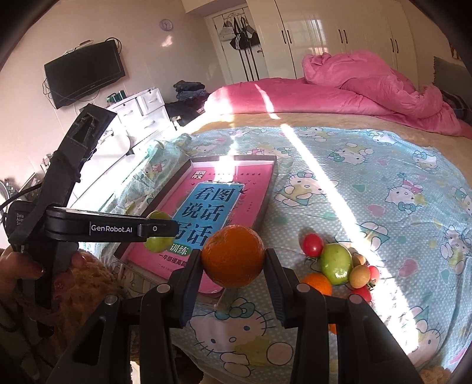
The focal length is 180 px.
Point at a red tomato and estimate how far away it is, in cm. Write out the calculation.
Pixel: (312, 244)
Edges: (309, 257), (316, 233)
Apparent span = sqrt((316 - 309)**2 + (257 - 233)**2) = 25 px
Actual span ~ 3.1 cm
Depth = focal length * actual span / apparent span = 180 * 3.1 / 25 = 22.3 cm
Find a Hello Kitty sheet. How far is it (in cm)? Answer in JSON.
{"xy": [368, 189], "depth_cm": 27.0}
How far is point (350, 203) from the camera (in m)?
0.261
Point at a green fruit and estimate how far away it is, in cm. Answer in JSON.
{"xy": [336, 262], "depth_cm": 17.7}
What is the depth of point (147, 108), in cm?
126.9
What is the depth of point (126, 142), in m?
1.122
